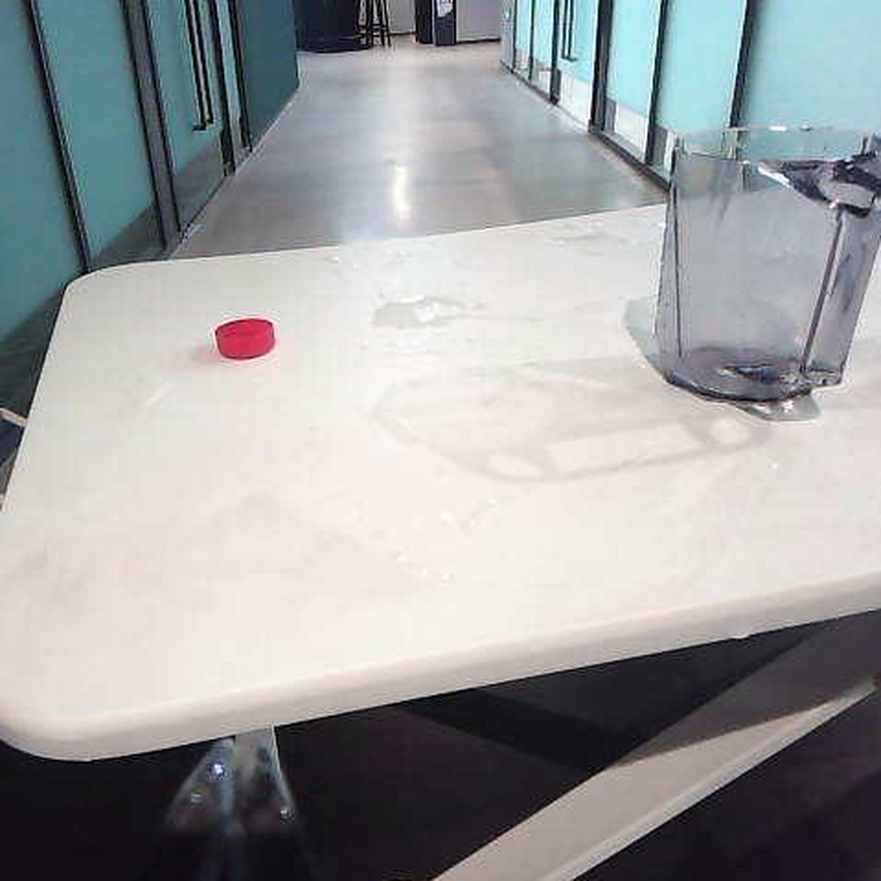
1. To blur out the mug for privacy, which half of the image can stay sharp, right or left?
Left
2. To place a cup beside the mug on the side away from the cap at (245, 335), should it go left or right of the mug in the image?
Right
